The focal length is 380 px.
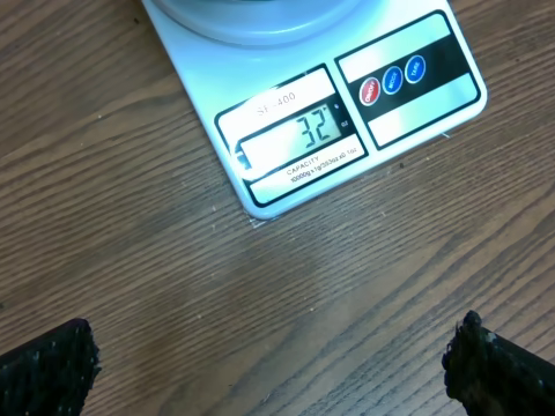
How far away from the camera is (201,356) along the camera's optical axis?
210 millimetres

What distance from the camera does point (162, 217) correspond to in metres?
0.217

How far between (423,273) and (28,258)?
22.7 cm

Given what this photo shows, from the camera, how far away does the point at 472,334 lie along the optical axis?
3.59 inches

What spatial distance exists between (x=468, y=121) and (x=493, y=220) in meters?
0.060

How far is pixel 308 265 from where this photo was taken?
215 mm

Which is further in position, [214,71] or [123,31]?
[123,31]

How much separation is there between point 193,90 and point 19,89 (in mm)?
111

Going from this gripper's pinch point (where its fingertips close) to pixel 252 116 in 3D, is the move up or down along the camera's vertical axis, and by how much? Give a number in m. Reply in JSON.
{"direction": "up", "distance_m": 0.083}

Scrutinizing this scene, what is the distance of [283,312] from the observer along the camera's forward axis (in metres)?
0.213

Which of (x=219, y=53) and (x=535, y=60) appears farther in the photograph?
(x=535, y=60)

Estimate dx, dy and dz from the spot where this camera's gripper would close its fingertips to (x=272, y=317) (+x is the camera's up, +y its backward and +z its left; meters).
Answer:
(-0.028, -0.117, 0.003)

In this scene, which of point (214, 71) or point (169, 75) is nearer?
point (214, 71)

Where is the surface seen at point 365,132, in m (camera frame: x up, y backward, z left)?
(0.041, -0.206, -0.049)

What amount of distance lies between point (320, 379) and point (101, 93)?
8.25 inches

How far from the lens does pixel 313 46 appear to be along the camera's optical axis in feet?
0.668

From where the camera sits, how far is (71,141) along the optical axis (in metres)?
0.220

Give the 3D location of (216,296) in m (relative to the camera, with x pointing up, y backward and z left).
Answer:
(-0.050, -0.213, 0.034)

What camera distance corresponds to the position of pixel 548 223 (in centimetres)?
21.9

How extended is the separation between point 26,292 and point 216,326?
110 mm

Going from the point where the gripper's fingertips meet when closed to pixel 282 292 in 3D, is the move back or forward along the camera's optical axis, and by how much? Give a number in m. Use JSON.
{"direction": "forward", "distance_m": 0.118}

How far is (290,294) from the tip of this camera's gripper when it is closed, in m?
0.120

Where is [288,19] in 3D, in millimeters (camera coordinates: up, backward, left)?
(94, -187, -6)

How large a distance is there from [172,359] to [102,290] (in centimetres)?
5.6

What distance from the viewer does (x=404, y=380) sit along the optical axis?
8.27 inches
